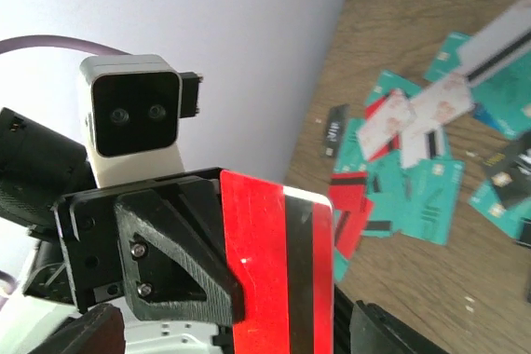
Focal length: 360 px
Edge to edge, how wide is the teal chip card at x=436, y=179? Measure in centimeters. The teal chip card at x=436, y=179: about 4.8 centimeters.
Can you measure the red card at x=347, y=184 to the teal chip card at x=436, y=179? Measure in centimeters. Looks like 14.4 centimeters.
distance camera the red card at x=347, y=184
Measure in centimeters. 51.3 centimeters, roughly.
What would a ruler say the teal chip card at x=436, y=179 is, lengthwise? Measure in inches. 3.3 inches, roughly.
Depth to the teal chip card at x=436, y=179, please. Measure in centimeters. 37.8 centimeters from the camera.
